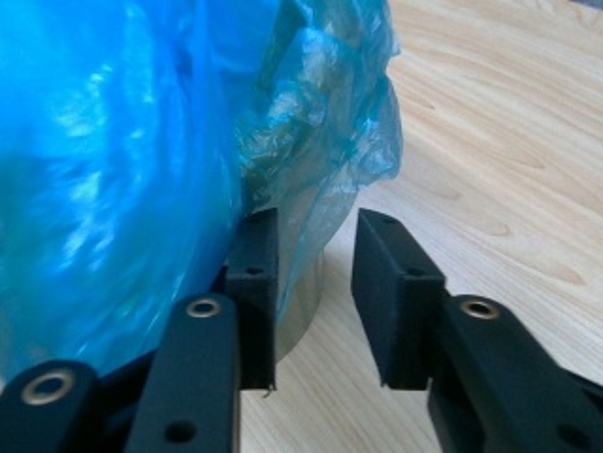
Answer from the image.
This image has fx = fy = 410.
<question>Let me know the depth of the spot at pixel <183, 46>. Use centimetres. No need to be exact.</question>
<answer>roughly 9 cm</answer>
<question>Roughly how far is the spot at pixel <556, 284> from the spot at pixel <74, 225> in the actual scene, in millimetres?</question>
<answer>roughly 278 mm</answer>
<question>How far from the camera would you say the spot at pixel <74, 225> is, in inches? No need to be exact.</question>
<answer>roughly 3 in</answer>
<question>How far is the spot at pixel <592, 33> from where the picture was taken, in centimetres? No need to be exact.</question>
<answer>roughly 38 cm</answer>
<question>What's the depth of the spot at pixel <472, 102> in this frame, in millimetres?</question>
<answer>roughly 356 mm</answer>
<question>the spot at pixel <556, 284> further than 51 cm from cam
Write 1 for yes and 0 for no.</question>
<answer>0</answer>
